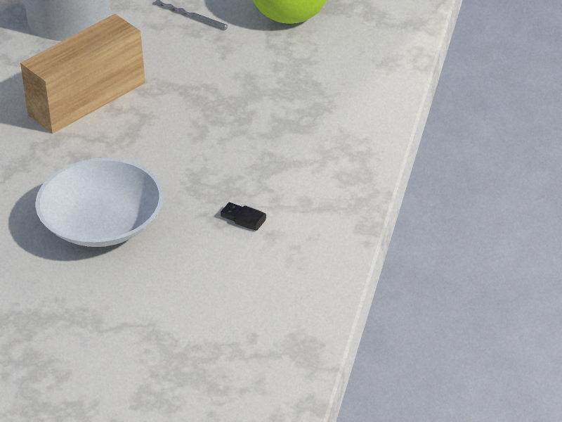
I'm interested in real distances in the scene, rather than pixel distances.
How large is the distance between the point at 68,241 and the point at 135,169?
7.9 cm

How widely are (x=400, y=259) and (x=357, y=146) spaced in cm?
88.4

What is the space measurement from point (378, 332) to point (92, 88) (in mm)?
830

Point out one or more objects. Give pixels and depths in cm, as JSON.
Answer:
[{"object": "bowl", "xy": [99, 201], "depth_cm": 138.2}, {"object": "block", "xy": [83, 73], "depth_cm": 143.7}]

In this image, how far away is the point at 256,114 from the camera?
1457 millimetres

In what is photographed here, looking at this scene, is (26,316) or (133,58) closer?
(26,316)

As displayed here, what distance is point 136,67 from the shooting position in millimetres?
1474

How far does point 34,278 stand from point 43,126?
6.39 inches

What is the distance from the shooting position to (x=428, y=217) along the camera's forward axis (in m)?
2.353

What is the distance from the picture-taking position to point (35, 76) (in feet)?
4.668

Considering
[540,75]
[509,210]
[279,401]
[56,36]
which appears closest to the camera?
[279,401]

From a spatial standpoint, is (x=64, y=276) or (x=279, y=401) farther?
(x=64, y=276)

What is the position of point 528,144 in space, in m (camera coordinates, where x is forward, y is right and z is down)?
(2.451, 0.307, -0.082)

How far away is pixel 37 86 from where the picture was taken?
1428mm

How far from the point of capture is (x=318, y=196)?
1.386m

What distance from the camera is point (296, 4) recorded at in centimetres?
150.6

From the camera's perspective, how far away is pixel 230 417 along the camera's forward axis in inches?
48.46

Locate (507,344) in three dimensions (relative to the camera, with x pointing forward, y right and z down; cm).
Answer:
(219.1, 25.1, 14.9)
